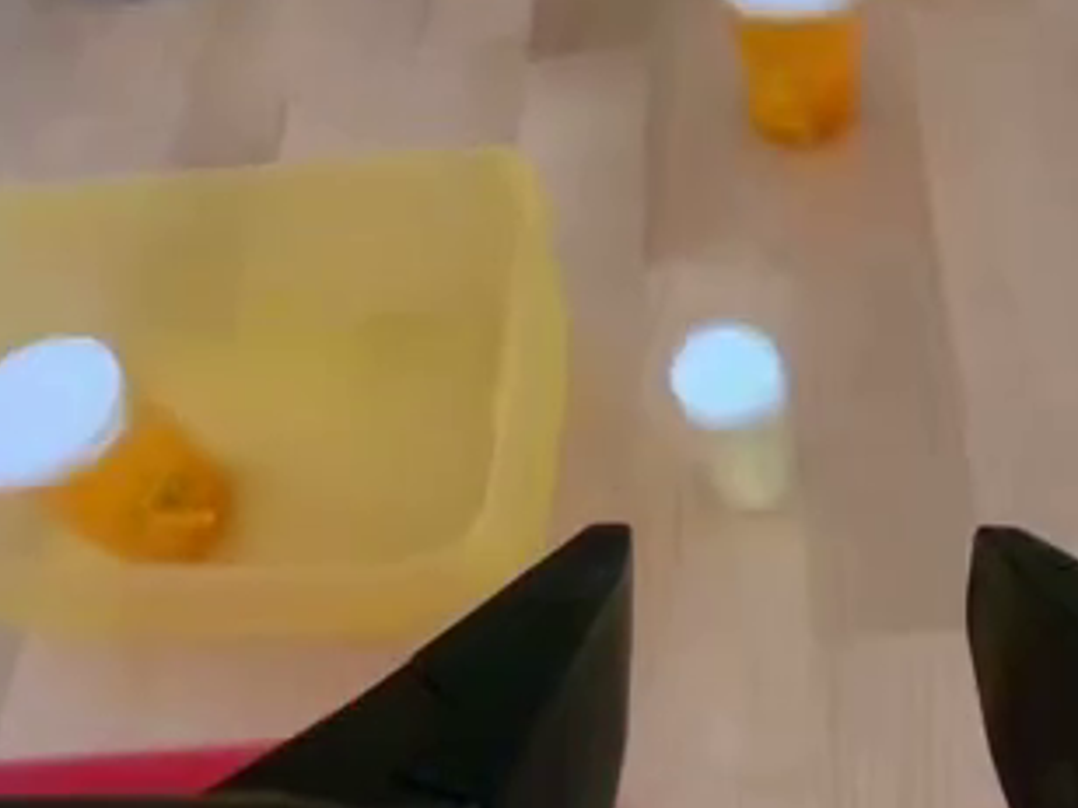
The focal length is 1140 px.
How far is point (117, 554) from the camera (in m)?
0.33
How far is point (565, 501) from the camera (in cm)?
33.4
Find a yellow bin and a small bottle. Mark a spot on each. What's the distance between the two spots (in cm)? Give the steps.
Yellow bin: at (323, 299), depth ≈ 36.8 cm
Small bottle: at (729, 372), depth ≈ 27.6 cm
Gap in the image plane ≈ 13.2 cm
Depth gap = 36.8 - 27.6 = 9.2 cm
Distance = √(gap in the image plane² + depth gap²) = √(13.2² + 9.2²) = 16.1 cm
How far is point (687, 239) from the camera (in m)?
0.38
